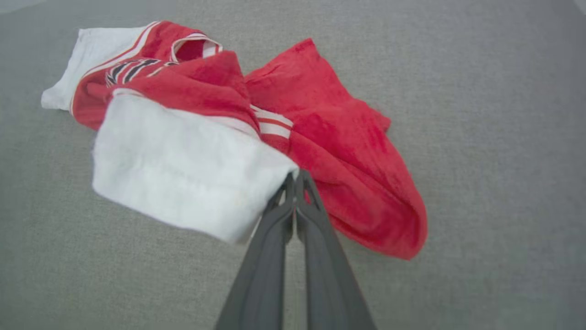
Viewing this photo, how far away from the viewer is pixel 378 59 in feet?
0.71

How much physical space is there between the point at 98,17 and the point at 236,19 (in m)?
0.23

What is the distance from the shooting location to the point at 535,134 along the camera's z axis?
0.18 m

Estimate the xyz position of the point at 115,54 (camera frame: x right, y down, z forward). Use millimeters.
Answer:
(-209, -128, 257)

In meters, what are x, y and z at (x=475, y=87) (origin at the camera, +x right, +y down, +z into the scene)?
(0.169, -0.068, 0.197)

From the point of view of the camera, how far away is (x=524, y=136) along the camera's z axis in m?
0.18

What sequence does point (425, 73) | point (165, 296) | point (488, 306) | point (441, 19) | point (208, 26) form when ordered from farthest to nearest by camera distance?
1. point (208, 26)
2. point (441, 19)
3. point (425, 73)
4. point (165, 296)
5. point (488, 306)

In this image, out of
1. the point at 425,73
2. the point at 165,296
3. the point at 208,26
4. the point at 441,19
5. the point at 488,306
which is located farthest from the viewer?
the point at 208,26

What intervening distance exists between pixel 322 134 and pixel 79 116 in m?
0.24

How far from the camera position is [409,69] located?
0.687ft

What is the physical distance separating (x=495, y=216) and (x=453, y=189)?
35mm

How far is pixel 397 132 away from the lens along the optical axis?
0.617 ft

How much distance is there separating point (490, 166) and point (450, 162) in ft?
0.10

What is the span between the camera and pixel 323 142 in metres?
0.18

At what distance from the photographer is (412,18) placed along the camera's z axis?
0.771ft

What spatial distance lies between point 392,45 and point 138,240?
300 millimetres

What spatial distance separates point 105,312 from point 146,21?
333 mm

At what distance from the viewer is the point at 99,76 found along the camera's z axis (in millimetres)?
208

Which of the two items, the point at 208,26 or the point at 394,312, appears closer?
the point at 394,312

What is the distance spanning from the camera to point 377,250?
0.497ft

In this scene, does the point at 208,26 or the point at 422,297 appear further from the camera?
the point at 208,26

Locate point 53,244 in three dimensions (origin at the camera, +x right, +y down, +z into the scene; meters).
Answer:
(-0.223, 0.077, 0.198)
